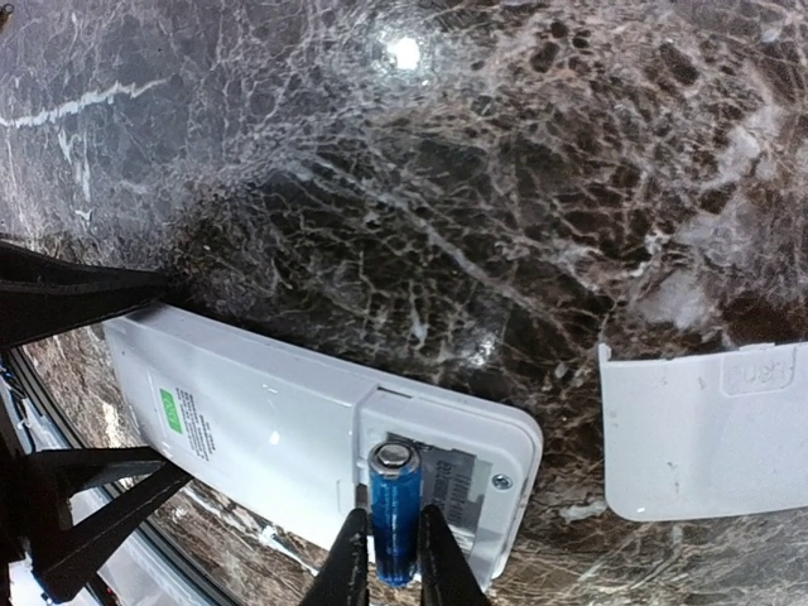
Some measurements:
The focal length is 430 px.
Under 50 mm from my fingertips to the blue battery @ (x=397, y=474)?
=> yes
